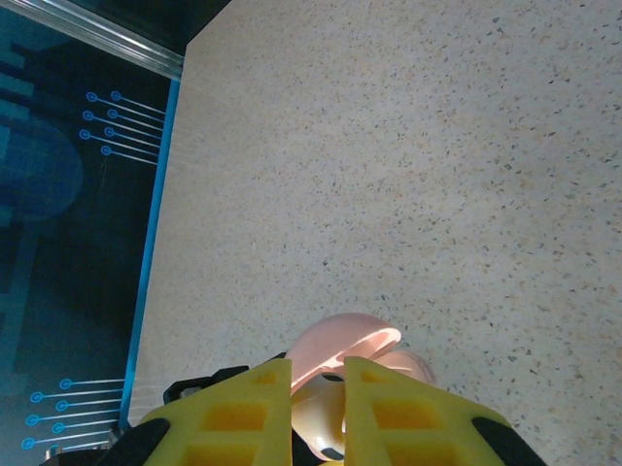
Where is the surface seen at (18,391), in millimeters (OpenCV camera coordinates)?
(-482, 254, 618)

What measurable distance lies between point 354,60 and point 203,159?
0.310 metres

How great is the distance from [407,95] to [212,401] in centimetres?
28.9

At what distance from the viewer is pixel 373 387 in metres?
0.073

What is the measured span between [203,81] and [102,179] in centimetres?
27.3

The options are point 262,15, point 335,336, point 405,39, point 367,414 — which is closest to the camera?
point 367,414

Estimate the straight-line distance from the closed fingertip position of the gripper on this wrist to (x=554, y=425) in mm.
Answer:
169

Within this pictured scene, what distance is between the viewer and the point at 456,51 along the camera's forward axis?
0.900ft

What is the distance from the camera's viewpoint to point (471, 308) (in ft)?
0.770

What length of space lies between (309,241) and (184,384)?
0.202 m

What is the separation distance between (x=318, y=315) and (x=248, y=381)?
0.263 m

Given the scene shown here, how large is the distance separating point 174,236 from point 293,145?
0.313m

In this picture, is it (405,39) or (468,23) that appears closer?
(468,23)

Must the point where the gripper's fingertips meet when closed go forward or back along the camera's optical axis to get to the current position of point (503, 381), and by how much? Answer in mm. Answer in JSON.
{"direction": "forward", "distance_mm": 121}

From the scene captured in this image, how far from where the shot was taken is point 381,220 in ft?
0.987

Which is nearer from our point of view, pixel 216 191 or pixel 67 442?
pixel 216 191

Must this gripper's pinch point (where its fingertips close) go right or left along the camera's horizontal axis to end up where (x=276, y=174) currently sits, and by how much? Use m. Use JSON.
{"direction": "left", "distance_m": 0.041}

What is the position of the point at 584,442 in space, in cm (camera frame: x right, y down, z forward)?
(13.2, 10.0, 18.3)

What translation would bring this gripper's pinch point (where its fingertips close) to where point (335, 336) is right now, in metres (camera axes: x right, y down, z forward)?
(0.006, -0.002, 0.030)

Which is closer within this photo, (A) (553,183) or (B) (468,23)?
(A) (553,183)

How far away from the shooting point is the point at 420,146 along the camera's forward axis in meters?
0.285

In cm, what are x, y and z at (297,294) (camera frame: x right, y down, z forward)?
(-1.4, 5.5, 36.2)

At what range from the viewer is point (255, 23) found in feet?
1.742

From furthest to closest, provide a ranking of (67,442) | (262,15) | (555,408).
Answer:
(67,442)
(262,15)
(555,408)

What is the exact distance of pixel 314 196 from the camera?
0.369m

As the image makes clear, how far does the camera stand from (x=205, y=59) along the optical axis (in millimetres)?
653

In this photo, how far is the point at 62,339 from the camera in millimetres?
662
